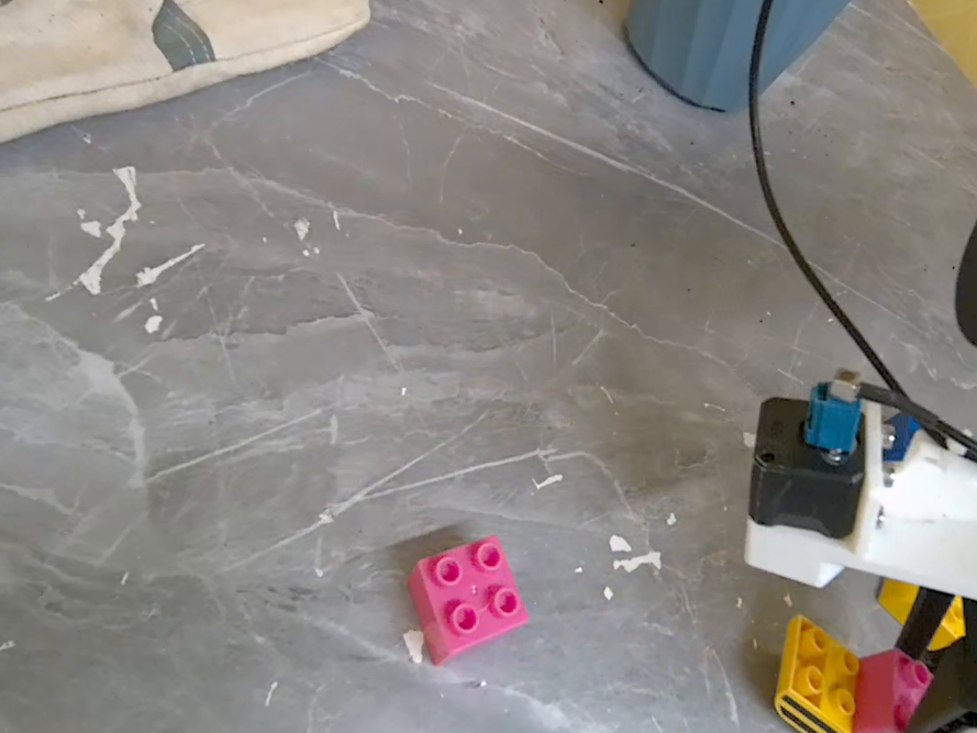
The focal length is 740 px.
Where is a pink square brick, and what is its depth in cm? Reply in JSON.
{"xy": [464, 587], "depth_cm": 25.3}
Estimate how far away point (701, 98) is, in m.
0.48
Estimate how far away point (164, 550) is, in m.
0.24
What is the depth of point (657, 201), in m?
0.43
